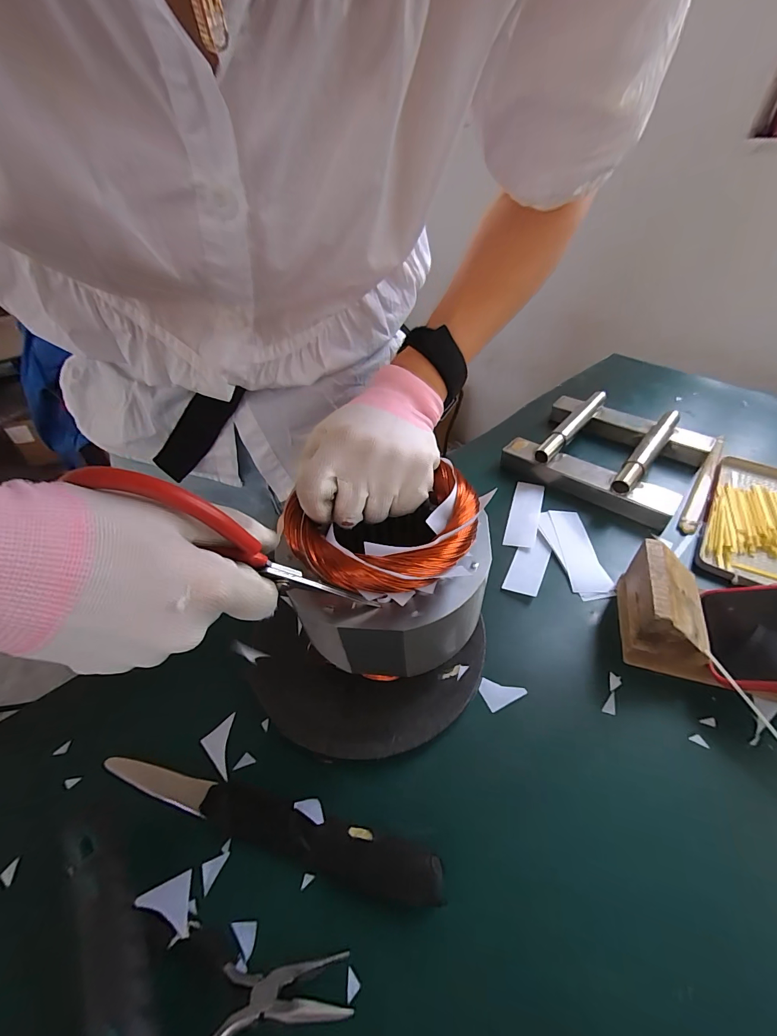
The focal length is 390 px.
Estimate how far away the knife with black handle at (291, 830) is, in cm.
25.0
